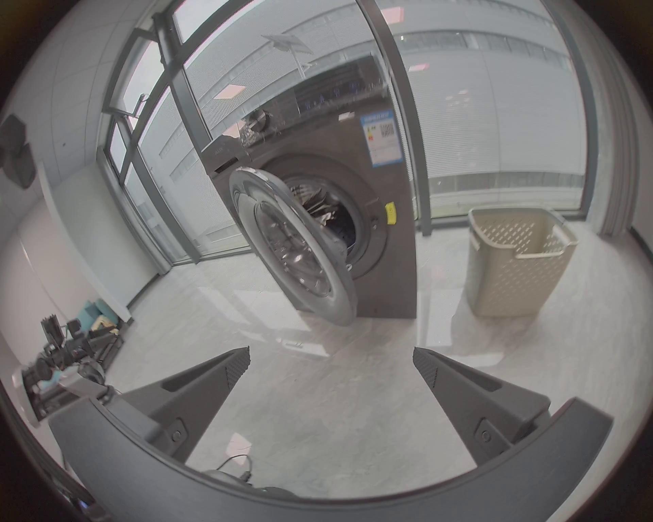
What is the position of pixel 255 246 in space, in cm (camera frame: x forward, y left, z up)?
(61.4, 25.9, 5.0)

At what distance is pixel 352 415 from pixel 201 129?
202.3 cm

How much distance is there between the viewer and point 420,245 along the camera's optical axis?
3.293 feet

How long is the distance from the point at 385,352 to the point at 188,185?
7.481 feet

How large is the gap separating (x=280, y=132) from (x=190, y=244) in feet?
8.454

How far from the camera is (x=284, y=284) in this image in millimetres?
780

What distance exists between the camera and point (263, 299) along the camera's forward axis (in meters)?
1.104

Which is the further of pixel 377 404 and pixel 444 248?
pixel 444 248

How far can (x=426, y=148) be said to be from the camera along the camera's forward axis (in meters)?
0.816

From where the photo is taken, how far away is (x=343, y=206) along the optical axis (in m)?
0.484

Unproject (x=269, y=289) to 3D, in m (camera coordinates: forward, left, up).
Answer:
(1.172, 0.391, -0.197)

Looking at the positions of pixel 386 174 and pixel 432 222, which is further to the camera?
pixel 432 222

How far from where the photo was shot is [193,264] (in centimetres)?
236.2

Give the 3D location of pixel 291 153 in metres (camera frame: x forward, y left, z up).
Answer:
(0.387, 0.087, 0.262)

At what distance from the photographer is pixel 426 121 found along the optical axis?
2.379 feet

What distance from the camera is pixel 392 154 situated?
0.323 metres

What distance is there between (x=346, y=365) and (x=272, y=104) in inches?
33.01

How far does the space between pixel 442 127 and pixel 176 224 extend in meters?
2.953

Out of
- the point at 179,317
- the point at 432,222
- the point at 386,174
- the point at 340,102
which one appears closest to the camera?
the point at 340,102

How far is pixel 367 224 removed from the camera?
46.0 cm

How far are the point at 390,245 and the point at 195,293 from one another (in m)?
1.912

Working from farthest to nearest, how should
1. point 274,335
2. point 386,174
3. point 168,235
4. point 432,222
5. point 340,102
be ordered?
point 168,235 > point 432,222 > point 274,335 > point 386,174 > point 340,102
